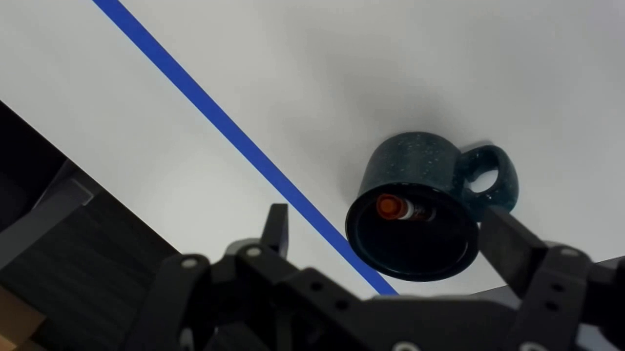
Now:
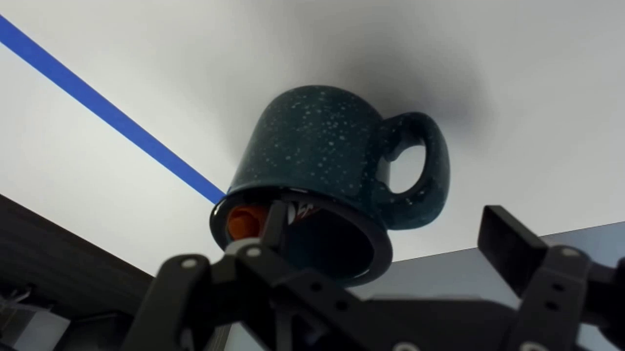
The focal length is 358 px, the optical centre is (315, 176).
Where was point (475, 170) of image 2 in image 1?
[540, 195]
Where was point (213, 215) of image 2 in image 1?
[350, 210]
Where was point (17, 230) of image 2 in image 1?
[106, 302]
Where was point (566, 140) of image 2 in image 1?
[612, 164]
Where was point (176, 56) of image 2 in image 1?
[316, 118]
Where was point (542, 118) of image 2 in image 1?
[588, 147]
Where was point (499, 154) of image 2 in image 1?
[558, 179]
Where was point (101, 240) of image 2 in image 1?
hidden
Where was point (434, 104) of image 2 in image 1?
[500, 141]
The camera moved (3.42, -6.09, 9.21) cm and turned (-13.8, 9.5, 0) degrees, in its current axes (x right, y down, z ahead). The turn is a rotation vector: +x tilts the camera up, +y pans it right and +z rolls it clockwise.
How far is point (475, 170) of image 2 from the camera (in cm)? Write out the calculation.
Same point in image 1: (540, 195)
Lens distortion: small
With the camera's turn undone = (540, 195) rotated by (13.8, -9.5, 0) degrees = (467, 110)
Shift in y = 110 - 170 = -60 px
Pixels from centre = 110 - 176 = -66 px
Depth = (focal length * move down - pixels from centre * move ahead) / shift = (358 * (-6.09) - (-66) * 9.21) / (-60) = (-2180.22 - (-607.86)) / (-60) = -1572.36 / (-60) = 26.2 cm
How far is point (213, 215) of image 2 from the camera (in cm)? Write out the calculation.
Same point in image 1: (350, 210)
Lens distortion: small
With the camera's turn undone = (350, 210) rotated by (13.8, -9.5, 0) degrees = (290, 123)
Shift in y = 123 - 215 = -92 px
Pixels from centre = 123 - 176 = -53 px
Depth = (focal length * move down - pixels from centre * move ahead) / shift = (358 * (-6.09) - (-53) * 9.21) / (-92) = (-2180.22 - (-488.13)) / (-92) = -1692.09 / (-92) = 18.4 cm
